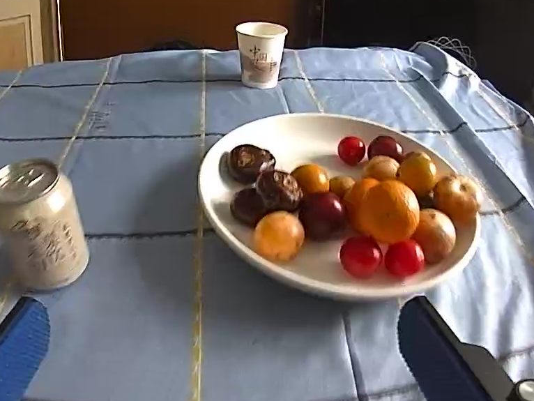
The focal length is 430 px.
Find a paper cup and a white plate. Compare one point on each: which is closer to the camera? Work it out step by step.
Paper cup: pixel (261, 53), depth ≈ 57.6 cm
White plate: pixel (222, 170), depth ≈ 40.2 cm
Compare the depths: 40.2 < 57.6
Answer: white plate
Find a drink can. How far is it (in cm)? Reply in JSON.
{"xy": [39, 224], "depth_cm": 27.3}
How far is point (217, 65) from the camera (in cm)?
67.3
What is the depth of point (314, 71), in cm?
66.2
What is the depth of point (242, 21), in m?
1.347
